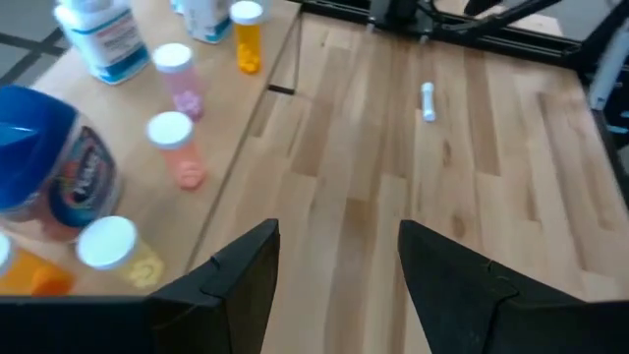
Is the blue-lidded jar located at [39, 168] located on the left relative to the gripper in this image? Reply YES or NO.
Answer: YES
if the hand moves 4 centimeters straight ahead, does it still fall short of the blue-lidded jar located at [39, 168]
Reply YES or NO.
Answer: YES
